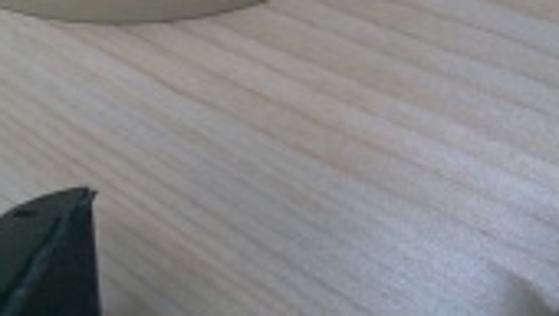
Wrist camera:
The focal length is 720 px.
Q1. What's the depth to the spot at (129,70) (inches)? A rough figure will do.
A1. Its depth is about 5 inches.

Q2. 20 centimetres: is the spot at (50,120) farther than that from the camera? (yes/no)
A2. No

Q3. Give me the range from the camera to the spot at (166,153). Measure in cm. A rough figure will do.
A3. Somewhere near 12 centimetres.

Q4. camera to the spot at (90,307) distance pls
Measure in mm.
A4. It's about 87 millimetres away.

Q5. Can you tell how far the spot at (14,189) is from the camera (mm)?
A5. Maybe 116 millimetres.

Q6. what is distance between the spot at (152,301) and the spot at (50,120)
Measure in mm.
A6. My estimate is 39 millimetres.

